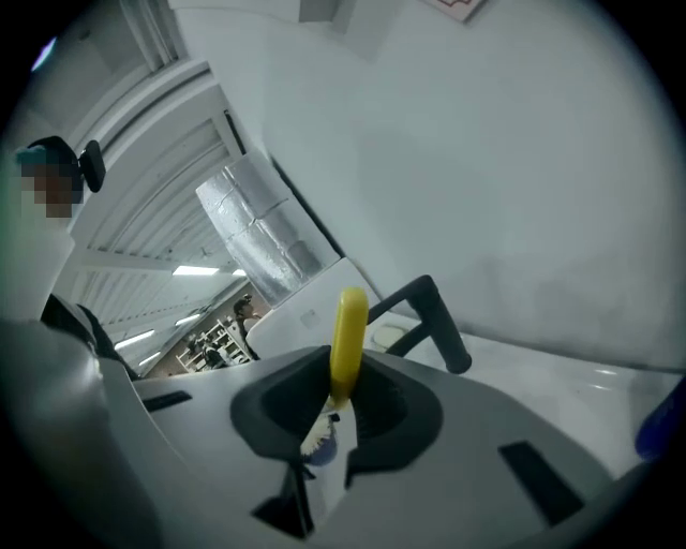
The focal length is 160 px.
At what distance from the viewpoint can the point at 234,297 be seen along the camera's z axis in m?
5.38

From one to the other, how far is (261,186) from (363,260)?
54.7 centimetres

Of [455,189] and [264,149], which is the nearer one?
[455,189]

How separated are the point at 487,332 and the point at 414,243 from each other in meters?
0.22

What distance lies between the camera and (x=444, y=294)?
29.2 cm

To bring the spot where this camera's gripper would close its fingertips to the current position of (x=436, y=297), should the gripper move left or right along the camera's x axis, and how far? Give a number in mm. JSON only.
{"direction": "right", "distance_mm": 122}

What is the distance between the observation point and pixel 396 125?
0.531 ft

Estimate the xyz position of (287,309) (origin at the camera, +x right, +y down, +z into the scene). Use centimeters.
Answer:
(-20.1, 13.8, 55.8)

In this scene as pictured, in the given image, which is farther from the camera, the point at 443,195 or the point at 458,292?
the point at 458,292

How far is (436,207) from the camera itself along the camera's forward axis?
7.83 inches

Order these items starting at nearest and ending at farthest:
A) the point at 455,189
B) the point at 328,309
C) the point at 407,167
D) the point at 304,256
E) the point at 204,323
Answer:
the point at 455,189, the point at 407,167, the point at 328,309, the point at 304,256, the point at 204,323

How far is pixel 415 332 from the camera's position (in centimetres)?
19.9

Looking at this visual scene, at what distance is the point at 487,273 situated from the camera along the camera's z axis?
0.18 meters

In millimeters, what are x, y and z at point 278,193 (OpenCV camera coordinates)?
(-280, -332, 629)

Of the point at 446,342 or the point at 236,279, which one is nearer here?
the point at 446,342

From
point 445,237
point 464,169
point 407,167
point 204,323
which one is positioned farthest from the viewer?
point 204,323

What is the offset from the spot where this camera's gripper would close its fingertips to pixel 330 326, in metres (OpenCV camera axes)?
(-0.041, 0.151, 0.469)

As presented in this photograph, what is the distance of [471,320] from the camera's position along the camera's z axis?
0.26m

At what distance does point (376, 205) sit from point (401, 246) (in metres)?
0.10

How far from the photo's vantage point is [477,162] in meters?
0.12

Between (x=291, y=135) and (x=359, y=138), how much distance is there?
0.30m

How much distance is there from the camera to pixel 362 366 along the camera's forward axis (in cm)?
8.7

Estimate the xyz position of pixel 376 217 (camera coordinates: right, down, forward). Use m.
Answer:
(0.071, -0.116, 0.335)

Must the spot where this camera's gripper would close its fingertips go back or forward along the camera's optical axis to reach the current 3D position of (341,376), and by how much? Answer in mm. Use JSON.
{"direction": "back", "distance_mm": 18}

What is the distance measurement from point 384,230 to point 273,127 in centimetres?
53.3

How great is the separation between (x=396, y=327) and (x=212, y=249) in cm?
374.7

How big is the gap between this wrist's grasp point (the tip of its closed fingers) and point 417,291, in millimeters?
126
